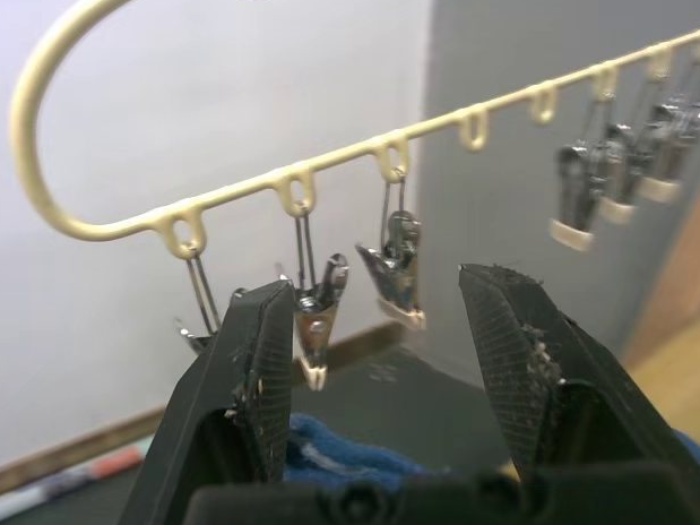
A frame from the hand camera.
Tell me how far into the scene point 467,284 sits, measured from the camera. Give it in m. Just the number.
0.102
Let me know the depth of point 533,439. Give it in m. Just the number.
0.071
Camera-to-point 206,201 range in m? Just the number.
0.128
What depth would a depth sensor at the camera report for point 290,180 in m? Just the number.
0.171
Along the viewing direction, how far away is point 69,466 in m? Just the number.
0.940
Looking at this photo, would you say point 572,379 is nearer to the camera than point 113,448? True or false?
True
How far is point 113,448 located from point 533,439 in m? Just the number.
1.132
